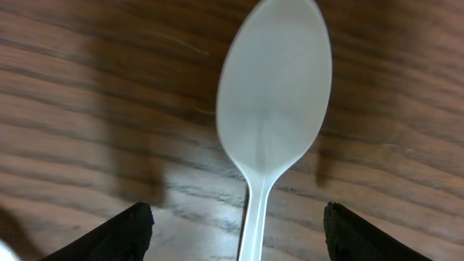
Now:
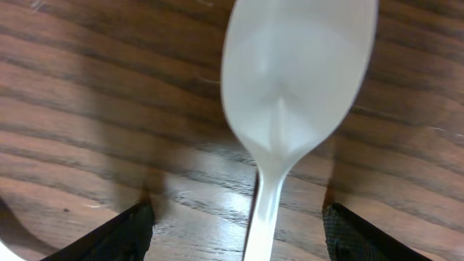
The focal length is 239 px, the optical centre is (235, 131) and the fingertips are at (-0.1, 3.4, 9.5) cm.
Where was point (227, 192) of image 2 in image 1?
[221, 205]
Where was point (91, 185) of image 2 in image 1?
[100, 202]
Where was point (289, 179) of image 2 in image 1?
[274, 191]
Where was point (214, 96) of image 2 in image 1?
[209, 124]
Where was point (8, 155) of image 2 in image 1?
[27, 179]
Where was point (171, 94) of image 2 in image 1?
[173, 122]
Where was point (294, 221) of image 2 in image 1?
[280, 229]
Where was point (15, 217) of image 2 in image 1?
[29, 236]
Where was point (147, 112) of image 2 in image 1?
[152, 138]
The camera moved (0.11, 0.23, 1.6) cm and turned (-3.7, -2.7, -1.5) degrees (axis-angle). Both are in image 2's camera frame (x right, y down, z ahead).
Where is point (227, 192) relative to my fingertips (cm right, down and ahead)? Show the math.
In image 1: (221, 205)
Lens distortion: small
With the camera's turn undone = (221, 205) rotated by (3.7, 2.7, 1.5) degrees = (231, 188)
Parallax in x = 231 - 227 = 4 px, too small to triangulate
Depth ≈ 9.2 cm
Right of the camera = (x - centre x) * depth / focal length = (227 - 235) * 9.2 / 239 = -0.3 cm
Down from the camera = (y - centre y) * depth / focal length = (192 - 131) * 9.2 / 239 = 2.3 cm
Offset = (right, down, depth) - fingertips = (-0.3, 2.3, 9.2) - (-0.1, 3.4, 9.5) = (-0.2, -1.1, -0.3) cm
Between the fingers? maybe
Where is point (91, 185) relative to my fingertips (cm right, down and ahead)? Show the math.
In image 1: (100, 202)
Lens distortion: small
With the camera's turn undone = (100, 202) rotated by (3.7, 2.7, 1.5) degrees = (115, 181)
Parallax in x = 115 - 91 = 24 px
Pixels from centre = 115 - 235 = -120 px
Depth = (focal length * move right - pixels from centre * move ahead) / parallax = (239 * 0.11 - (-120) * 1.6) / 24 = (26.29 - (-192)) / 24 = 218.29 / 24 = 9.1 cm
Right of the camera = (x - centre x) * depth / focal length = (91 - 235) * 9.1 / 239 = -5.5 cm
Down from the camera = (y - centre y) * depth / focal length = (185 - 131) * 9.1 / 239 = 2.1 cm
Offset = (right, down, depth) - fingertips = (-5.5, 2.1, 9.1) - (-0.1, 3.4, 9.5) = (-5.4, -1.3, -0.4) cm
Between the fingers? no
